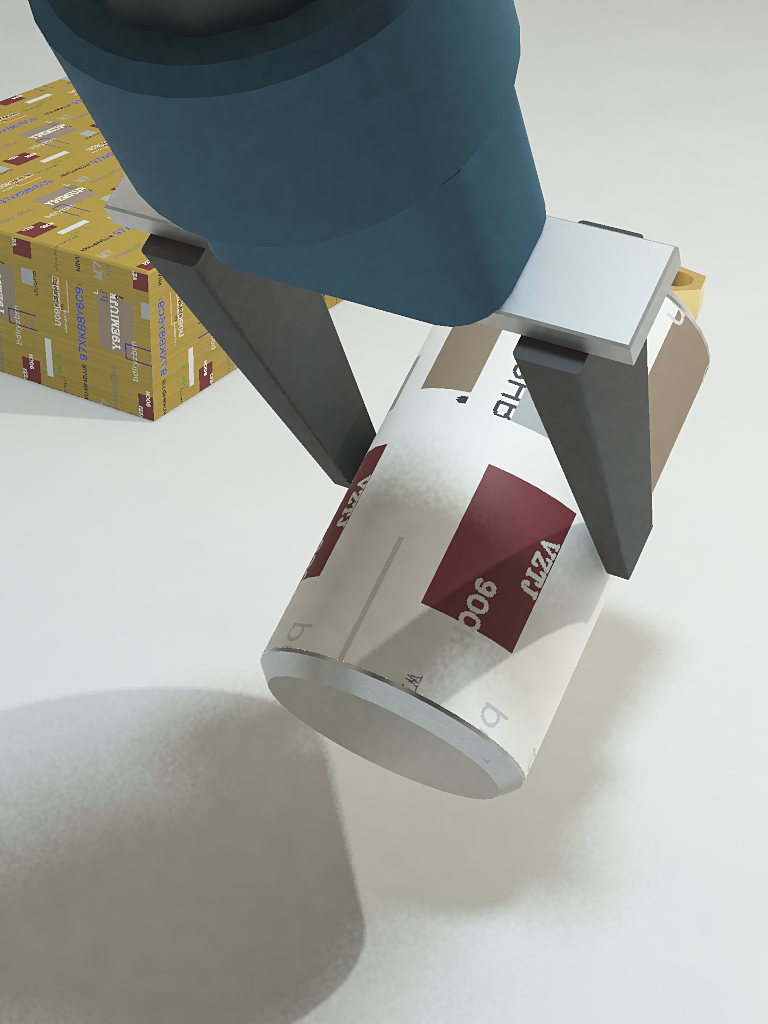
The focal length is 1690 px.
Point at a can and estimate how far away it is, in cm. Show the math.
Position in the image: (461, 568)
Edge pixels: (345, 496), (593, 625)
Size in the image = √((593 - 345)² + (625 - 496)²) = 280 px
Physical size ≈ 6.4 cm
Depth = focal length × physical size / size in the image = 1690 × 6.4 / 280 = 38.6 cm
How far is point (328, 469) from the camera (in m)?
0.404
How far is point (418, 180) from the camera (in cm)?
25.0
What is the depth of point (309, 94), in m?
0.228
